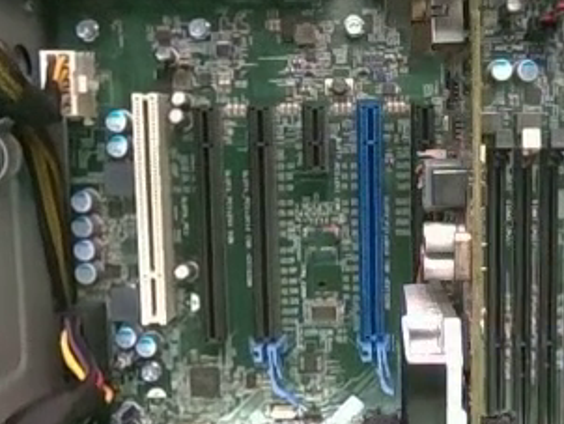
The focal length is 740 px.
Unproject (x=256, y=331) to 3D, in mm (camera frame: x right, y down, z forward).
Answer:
(-9, 46, 289)

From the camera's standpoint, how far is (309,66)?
285mm

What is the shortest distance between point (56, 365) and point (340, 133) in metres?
0.142

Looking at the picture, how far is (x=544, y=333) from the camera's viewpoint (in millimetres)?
280

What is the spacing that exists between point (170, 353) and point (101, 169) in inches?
3.03

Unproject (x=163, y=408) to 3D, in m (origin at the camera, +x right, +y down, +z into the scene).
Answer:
(-0.046, 0.078, 0.303)

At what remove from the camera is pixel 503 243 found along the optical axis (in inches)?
10.98

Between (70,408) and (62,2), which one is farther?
(62,2)

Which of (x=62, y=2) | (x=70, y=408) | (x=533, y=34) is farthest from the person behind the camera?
(x=62, y=2)

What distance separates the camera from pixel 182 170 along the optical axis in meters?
0.293

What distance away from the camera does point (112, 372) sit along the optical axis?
302 millimetres

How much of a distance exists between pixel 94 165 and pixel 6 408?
9.3 centimetres

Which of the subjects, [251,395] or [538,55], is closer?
[538,55]

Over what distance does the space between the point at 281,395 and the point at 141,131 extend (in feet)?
0.366

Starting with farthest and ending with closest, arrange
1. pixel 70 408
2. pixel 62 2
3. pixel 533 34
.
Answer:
pixel 62 2 > pixel 533 34 > pixel 70 408

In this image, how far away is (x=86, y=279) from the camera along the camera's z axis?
29.4 cm

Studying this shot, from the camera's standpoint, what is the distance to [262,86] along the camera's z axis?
0.944 ft

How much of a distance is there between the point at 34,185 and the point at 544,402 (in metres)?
0.211

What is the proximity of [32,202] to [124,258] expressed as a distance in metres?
0.039

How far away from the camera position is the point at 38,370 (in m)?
0.286

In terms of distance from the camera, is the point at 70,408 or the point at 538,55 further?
the point at 538,55

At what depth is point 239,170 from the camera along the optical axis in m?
0.291

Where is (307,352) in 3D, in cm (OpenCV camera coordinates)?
(1.1, 5.5, 29.3)
